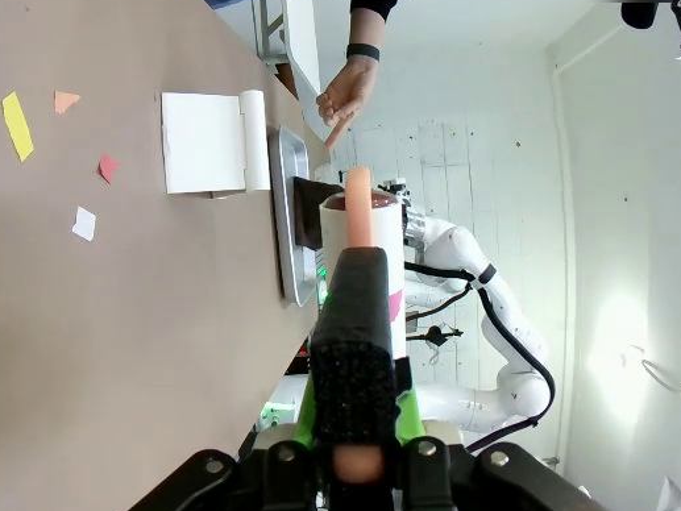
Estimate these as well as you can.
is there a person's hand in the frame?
Yes, near the top.
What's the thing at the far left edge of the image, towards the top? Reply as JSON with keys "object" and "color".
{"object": "paper scrap", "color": "yellow"}
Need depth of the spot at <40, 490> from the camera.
22.5 centimeters
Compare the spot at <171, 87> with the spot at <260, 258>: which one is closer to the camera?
the spot at <171, 87>
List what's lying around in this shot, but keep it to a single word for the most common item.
Paper
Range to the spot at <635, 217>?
258.3 centimeters
